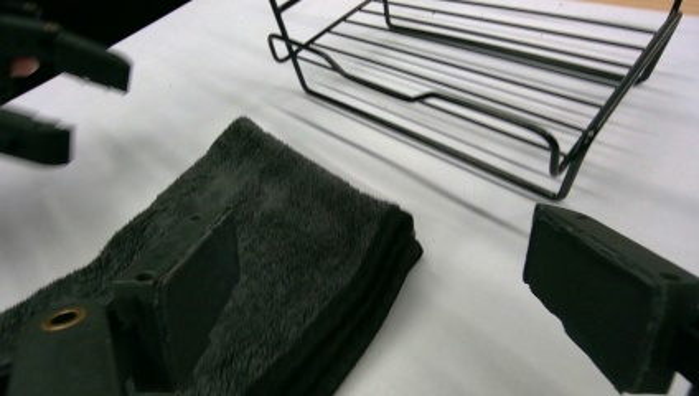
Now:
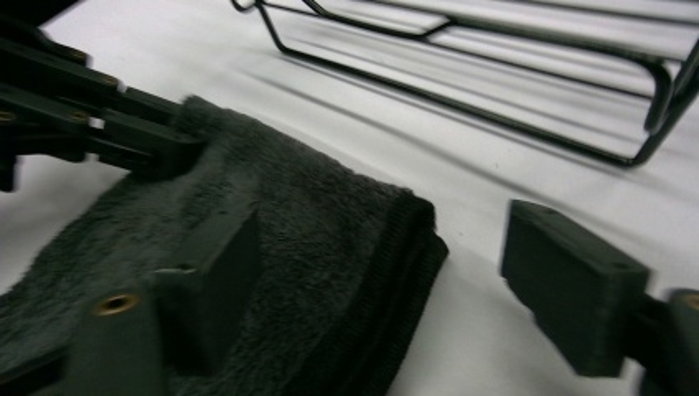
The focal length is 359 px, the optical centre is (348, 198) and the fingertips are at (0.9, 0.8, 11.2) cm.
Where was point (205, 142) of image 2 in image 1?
[245, 155]
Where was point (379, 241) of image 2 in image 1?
[374, 238]
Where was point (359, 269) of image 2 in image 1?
[359, 257]
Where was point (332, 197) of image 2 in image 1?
[343, 207]
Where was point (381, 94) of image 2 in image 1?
[383, 134]
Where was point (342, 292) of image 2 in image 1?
[342, 275]
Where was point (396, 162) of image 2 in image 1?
[391, 186]
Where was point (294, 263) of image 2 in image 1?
[313, 251]
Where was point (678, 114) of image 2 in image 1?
[578, 165]
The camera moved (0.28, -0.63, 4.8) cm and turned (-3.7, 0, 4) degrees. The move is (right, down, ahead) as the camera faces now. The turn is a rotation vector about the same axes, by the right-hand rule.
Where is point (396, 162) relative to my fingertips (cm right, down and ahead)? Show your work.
In image 1: (391, 186)
Lens distortion: small
Without the rotation = (391, 186) rotated by (3.7, 0, -4) degrees = (389, 160)
Shift in x = 389 - 396 = -7 px, too small to triangulate
Estimated depth: about 15.7 cm
Right of the camera = (x - centre x) * depth / focal length = (396 - 348) * 15.7 / 359 = 2.1 cm
Down from the camera = (y - centre y) * depth / focal length = (162 - 198) * 15.7 / 359 = -1.6 cm
From the fingertips = (right, down, depth) - fingertips = (2.1, -1.6, 15.7) - (0.9, 0.8, 11.2) = (1.2, -2.4, 4.5) cm
Between the fingers? no
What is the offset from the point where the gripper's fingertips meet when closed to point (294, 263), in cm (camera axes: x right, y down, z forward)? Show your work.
In image 1: (313, 251)
Lens distortion: small
Without the rotation = (313, 251) rotated by (3.7, 0, -4) degrees = (316, 230)
Shift in y = 230 - 263 = -33 px
Pixels from centre = 230 - 198 = 32 px
Depth = (focal length * move down - pixels from centre * move ahead) / shift = (359 * (-0.63) - 32 * 4.8) / (-33) = (-226.17 - 153.6) / (-33) = -379.77 / (-33) = 11.5 cm
Right of the camera = (x - centre x) * depth / focal length = (294 - 348) * 11.5 / 359 = -1.7 cm
Down from the camera = (y - centre y) * depth / focal length = (263 - 198) * 11.5 / 359 = 2.1 cm
From the fingertips = (right, down, depth) - fingertips = (-1.7, 2.1, 11.5) - (0.9, 0.8, 11.2) = (-2.6, 1.3, 0.3) cm
Between the fingers? maybe
